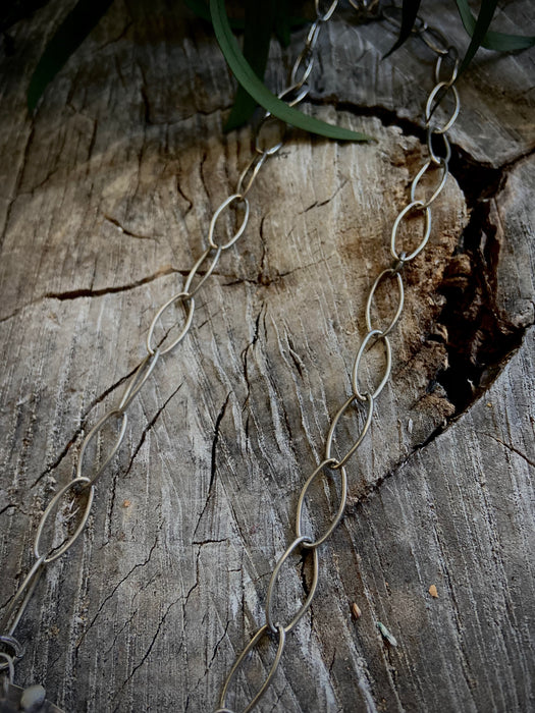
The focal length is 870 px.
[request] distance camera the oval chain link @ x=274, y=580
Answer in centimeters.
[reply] approximately 12.5 centimeters
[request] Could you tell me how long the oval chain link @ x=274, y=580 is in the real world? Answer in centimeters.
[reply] approximately 1.5 centimeters
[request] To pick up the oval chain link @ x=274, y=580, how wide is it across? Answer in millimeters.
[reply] approximately 7 millimeters
